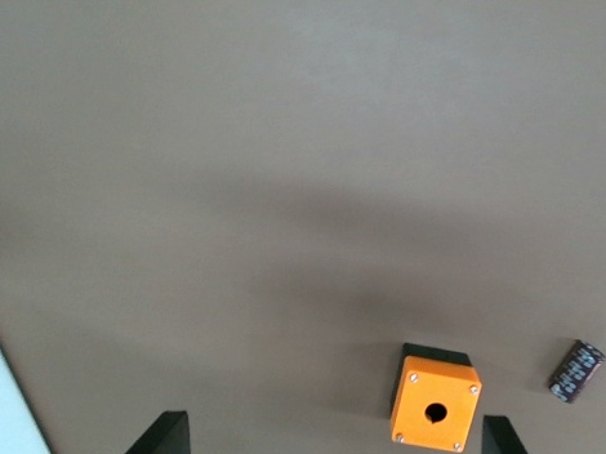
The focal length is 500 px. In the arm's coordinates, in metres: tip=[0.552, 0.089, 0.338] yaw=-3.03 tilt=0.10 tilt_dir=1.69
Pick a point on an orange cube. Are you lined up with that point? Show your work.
Orange cube: at (436, 410)
Going straight down, the gripper lands at: (358, 234)
Error right in the image ≈ 0.075 m
Error up in the image ≈ -0.170 m
Image right, in the arm's axes = (cos(yaw), sin(yaw)) = (cos(-3.03), sin(-3.03)) = (-0.994, -0.111)
Image up, in the arm's axes = (-sin(yaw), cos(yaw)) = (0.111, -0.994)
Move = error right * image right + error up * image up = 0.075 * (-0.994, -0.111) + (-0.170) * (0.111, -0.994) = (-0.093, 0.161) m
Goal = tip + move = (0.552, 0.089) + (-0.093, 0.161) = (0.459, 0.250) m
Length of the move = sqrt((-0.093)^2 + 0.161^2) = 0.186 m
Lined up (within 0.02 m)? 0.186 >= 0.02, so no
